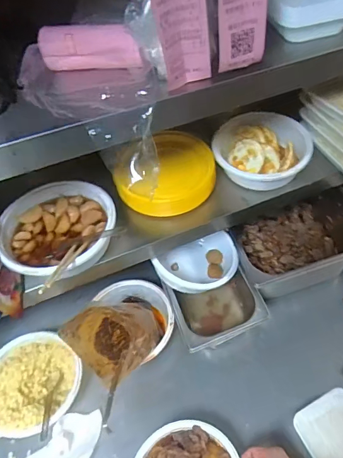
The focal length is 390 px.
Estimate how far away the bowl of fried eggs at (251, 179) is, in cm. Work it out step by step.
Endpoints: (211, 148), (314, 148)
True size ≈ 18.1 cm
Apparent size = 314 − 211 = 103 px
Depth = focal length × true size / apparent size = 390 × 18.1 / 103 = 68.5 cm
